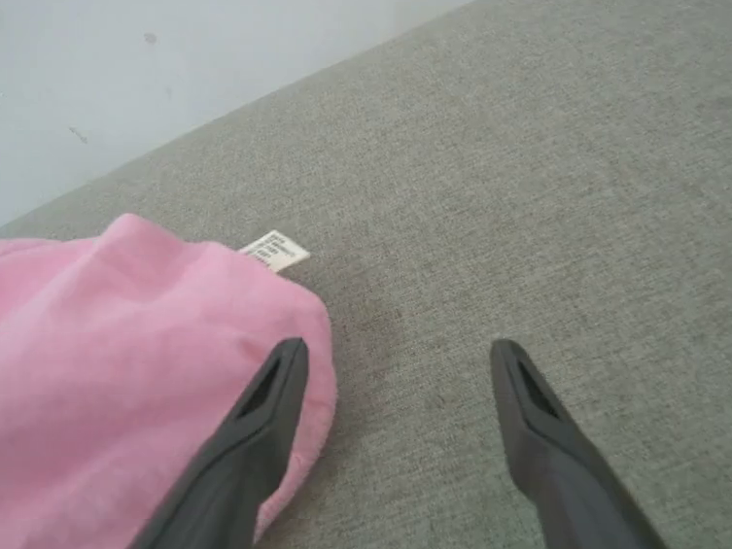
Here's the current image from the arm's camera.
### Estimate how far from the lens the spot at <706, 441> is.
About 12.2cm

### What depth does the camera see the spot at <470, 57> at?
About 28.7cm

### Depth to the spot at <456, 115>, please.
About 25.0cm

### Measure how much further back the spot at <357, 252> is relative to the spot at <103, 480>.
About 8.0cm

